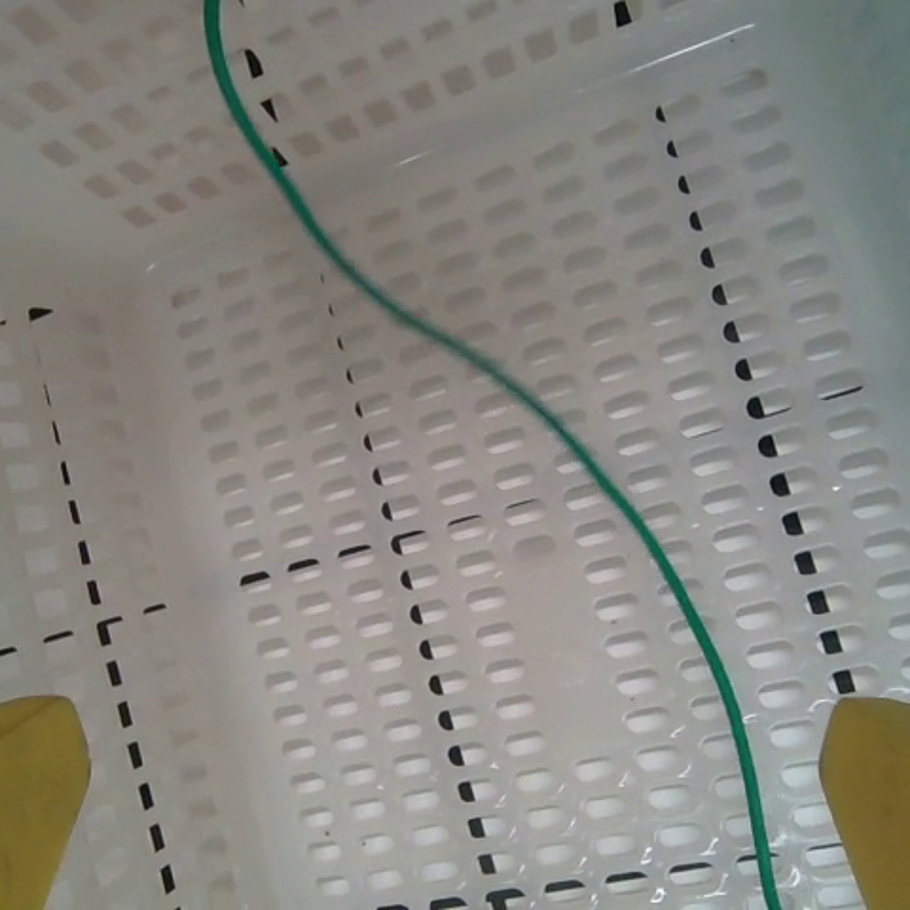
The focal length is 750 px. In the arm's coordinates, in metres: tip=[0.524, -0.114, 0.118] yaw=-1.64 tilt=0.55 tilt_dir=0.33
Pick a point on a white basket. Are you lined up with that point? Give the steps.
White basket: at (376, 664)
Where the gripper would land: (542, 609)
Error right in the picture ≈ -0.045 m
Error up in the picture ≈ -0.016 m
Picture right, in the arm's axes = (cos(yaw), sin(yaw)) = (cos(-1.64), sin(-1.64)) = (-0.069, -0.998)
Picture up, in the arm's axes = (-sin(yaw), cos(yaw)) = (0.998, -0.069)
Move = error right × picture right + error up × picture up = -0.045 × (-0.069, -0.998) + (-0.016) × (0.998, -0.069) = (-0.013, 0.046) m
New position = tip + move = (0.524, -0.114) + (-0.013, 0.046) = (0.511, -0.068) m
Length of the move = √((-0.013)² + 0.046²) = 0.048 m
Lined up (within 0.02 m)? 0.048 ≥ 0.02, so no
